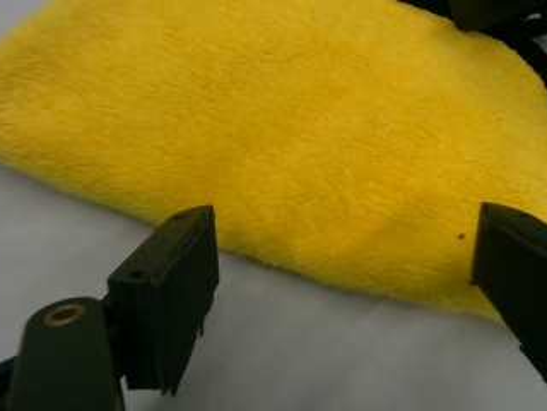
The distance from the camera to the point at <209, 59> comes out to 5.8 inches.
The point at <298, 309> and the point at <518, 305> are 2.4 inches apart.
The distance separating the point at <58, 149> and the point at <429, 387> is roughly 5.4 inches.
The point at <407, 232> sits 4.9 inches from the camera.
Between the point at <429, 387> and the point at <185, 322>, the object deeper in the scene is the point at <429, 387>.
From the viewpoint of this photo, the point at <58, 149> is 4.9 inches away.
The depth of the point at <518, 305> is 3.0 inches.
The distance between the lens and the point at <298, 309> is 4.6 inches.
